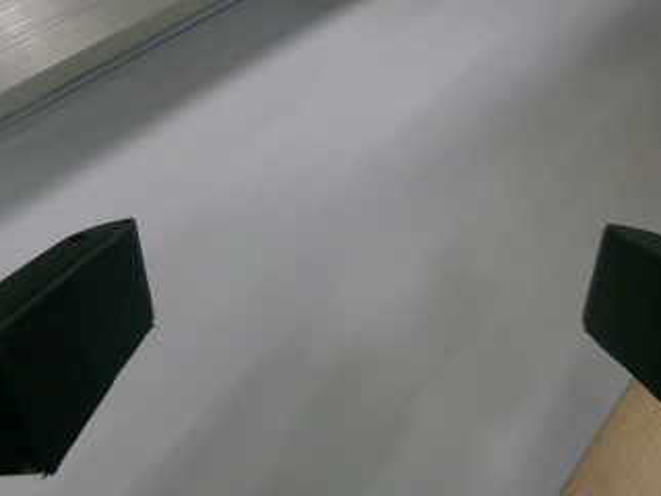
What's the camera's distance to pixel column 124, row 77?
Approx. 8.1 in.

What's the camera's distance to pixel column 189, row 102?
Approx. 7.8 in.

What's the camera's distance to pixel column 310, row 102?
Approx. 7.8 in.

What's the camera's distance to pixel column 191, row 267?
Approx. 6.1 in.

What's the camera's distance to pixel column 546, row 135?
Approx. 7.4 in.

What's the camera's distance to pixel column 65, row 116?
Approx. 7.6 in.

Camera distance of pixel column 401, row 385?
Approx. 5.2 in.

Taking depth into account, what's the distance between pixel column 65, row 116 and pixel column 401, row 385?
Approx. 7.0 in.

